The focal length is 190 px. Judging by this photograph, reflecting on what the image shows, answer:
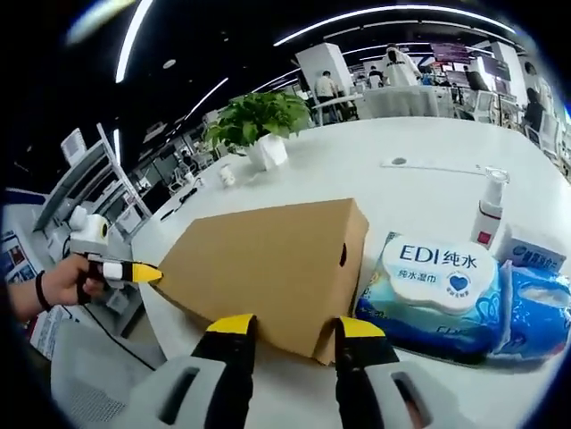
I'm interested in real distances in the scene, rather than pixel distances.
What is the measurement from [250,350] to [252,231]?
0.129 meters

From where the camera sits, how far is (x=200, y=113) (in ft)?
16.134

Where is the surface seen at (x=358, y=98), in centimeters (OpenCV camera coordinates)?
(103.4, -215.1, 239.2)

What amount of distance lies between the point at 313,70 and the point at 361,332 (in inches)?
237.55

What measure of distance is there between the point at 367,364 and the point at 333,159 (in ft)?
1.797

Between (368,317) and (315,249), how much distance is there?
7.9 cm

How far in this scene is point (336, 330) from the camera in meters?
0.104

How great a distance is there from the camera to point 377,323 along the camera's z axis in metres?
0.140

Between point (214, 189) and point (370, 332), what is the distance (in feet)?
2.883

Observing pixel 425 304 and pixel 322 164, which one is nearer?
pixel 425 304

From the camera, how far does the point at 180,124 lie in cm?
475.3

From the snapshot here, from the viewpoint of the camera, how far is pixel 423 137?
1.493 ft

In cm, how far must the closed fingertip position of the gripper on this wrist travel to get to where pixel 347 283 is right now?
3.3

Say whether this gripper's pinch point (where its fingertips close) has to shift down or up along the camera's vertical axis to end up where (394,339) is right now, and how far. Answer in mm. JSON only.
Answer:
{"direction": "down", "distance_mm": 45}

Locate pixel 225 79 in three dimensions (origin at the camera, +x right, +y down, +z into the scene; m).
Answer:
(-1.937, -4.234, 3.718)

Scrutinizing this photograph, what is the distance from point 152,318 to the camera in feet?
0.987

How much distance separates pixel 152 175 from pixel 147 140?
123.2cm

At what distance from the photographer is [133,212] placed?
1.551 meters

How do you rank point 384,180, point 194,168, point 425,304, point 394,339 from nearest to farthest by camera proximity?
point 425,304
point 394,339
point 384,180
point 194,168

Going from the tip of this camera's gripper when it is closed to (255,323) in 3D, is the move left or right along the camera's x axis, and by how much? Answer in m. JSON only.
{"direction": "left", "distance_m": 0.037}

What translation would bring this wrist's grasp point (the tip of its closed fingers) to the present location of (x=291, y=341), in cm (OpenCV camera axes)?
(-1.3, 1.1, -2.8)

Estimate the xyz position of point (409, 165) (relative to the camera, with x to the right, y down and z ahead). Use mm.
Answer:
(265, -151, 360)

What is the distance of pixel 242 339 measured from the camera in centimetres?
8.2

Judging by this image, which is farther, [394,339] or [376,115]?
[376,115]

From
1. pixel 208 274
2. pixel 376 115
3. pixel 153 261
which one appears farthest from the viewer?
pixel 376 115

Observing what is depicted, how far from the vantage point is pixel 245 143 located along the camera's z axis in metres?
0.580

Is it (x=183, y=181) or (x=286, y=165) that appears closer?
(x=286, y=165)
